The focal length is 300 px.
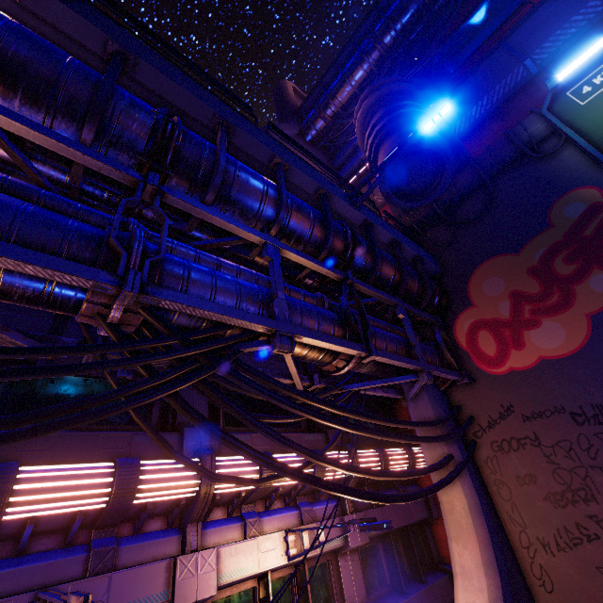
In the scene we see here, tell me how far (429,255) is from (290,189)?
266 inches

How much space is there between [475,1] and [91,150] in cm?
4058

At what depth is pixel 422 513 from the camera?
11461 millimetres

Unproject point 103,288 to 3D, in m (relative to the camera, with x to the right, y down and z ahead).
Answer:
(-2.44, -0.16, 3.71)

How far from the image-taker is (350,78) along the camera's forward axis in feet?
103

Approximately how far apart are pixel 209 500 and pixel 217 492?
0.28m

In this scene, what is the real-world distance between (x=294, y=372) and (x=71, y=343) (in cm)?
398

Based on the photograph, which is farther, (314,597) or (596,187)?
(596,187)

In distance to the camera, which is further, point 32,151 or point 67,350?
point 32,151

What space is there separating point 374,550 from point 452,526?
10.9 feet

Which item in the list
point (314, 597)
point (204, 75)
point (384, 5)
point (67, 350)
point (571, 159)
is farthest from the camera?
point (384, 5)

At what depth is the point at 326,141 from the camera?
124ft

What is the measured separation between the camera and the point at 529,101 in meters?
13.6

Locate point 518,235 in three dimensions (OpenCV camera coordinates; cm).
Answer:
(765, -234, 1062)

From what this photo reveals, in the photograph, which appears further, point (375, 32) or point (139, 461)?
point (375, 32)

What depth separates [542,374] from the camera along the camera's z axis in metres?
9.09

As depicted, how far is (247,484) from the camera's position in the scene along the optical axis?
5348mm

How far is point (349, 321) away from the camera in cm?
715

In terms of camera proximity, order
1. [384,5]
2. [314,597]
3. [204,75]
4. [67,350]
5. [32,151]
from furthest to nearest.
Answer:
1. [384,5]
2. [314,597]
3. [204,75]
4. [32,151]
5. [67,350]

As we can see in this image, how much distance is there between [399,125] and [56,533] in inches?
579

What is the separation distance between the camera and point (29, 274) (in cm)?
368

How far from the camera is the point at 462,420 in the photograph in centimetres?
1039

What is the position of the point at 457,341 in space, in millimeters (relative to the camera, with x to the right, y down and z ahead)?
(5802, 1490, 11219)
